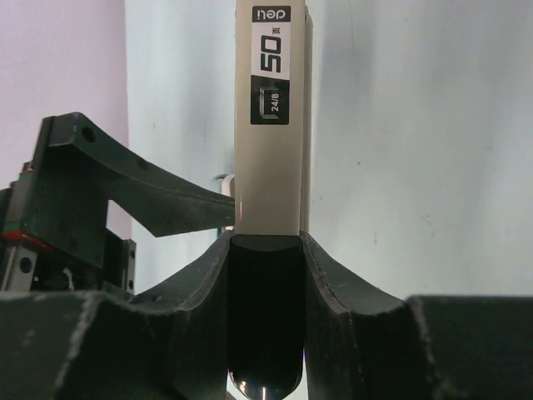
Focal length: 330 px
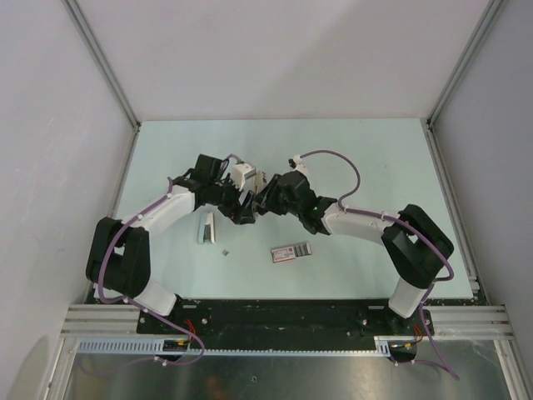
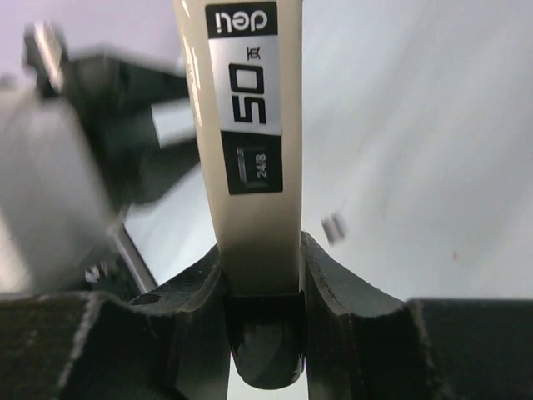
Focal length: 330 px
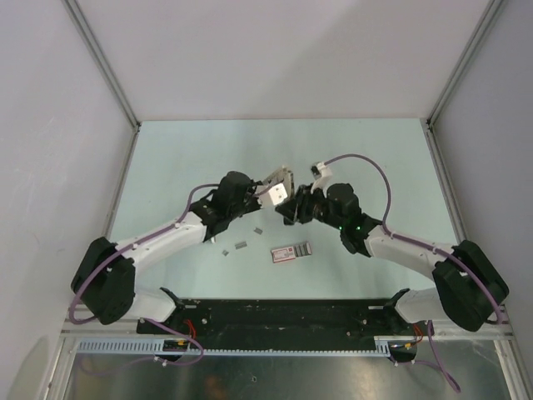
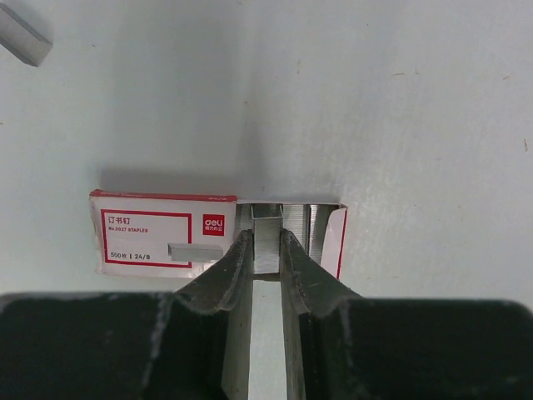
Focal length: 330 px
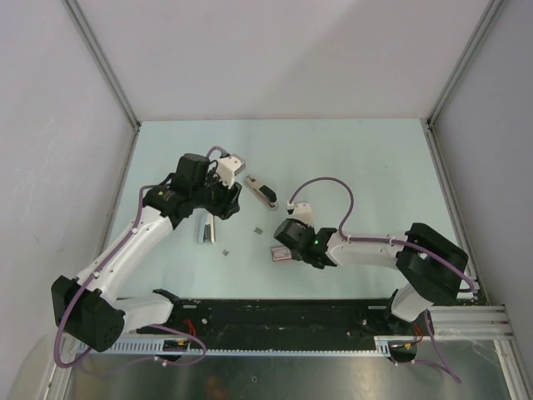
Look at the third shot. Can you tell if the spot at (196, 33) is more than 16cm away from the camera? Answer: no
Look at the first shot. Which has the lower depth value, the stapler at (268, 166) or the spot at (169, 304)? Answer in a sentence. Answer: The spot at (169, 304) sits closer.
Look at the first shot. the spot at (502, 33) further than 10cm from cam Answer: yes
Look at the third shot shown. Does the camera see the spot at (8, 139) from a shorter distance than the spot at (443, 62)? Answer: yes
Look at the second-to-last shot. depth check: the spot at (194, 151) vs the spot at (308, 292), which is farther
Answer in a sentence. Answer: That's the spot at (194, 151).
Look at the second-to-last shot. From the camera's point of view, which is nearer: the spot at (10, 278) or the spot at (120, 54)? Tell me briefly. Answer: Looks like the spot at (120, 54).
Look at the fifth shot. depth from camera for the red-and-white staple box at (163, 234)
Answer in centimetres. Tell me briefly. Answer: 15.1cm or so.
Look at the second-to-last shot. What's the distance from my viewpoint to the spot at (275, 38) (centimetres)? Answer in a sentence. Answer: Its depth is about 14.3cm.
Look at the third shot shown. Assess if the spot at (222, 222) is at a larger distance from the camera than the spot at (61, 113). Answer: no
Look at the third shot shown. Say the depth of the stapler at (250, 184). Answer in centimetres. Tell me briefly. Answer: Looks like 8.7cm.
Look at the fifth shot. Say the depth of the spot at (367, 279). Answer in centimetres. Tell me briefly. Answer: 16.9cm, roughly.
